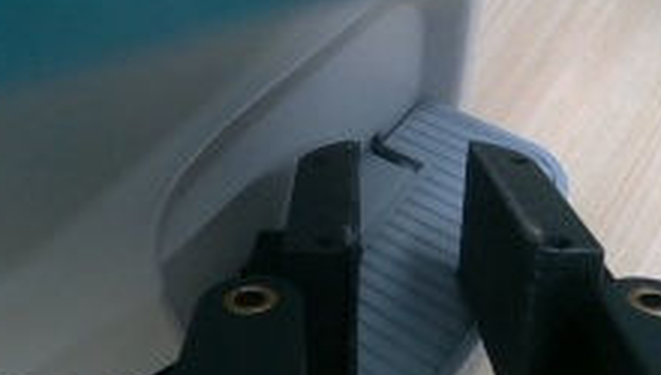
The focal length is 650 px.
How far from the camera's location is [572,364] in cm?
6.9

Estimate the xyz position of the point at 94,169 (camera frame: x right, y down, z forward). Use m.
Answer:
(-0.022, -0.002, 0.063)

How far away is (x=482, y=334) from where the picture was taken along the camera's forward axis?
0.298 feet

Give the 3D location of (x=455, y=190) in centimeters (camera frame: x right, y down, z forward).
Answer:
(2.3, 0.0, 11.9)

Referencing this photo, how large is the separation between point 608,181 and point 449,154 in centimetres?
5.4

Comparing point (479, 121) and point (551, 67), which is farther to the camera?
point (551, 67)

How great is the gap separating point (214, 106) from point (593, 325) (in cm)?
4.6

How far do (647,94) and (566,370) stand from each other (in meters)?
0.129

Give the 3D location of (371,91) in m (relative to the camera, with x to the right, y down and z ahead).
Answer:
(0.007, -0.016, 0.106)

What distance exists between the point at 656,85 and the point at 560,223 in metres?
0.125

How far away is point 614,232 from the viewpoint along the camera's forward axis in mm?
149

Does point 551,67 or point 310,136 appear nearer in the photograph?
point 310,136

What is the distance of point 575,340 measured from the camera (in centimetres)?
6.9

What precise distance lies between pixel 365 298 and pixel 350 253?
0.090 feet

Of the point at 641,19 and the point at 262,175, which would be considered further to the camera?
the point at 641,19

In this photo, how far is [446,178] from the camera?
0.401ft

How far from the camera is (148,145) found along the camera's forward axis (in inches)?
2.63

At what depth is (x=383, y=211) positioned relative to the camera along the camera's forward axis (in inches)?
4.37

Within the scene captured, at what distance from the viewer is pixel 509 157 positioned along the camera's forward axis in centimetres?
9.1

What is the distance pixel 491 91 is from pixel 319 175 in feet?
0.346

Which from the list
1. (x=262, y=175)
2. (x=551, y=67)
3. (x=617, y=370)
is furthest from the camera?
(x=551, y=67)

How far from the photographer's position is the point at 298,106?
8.7cm

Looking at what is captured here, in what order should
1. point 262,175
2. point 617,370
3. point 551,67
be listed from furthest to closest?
point 551,67, point 262,175, point 617,370
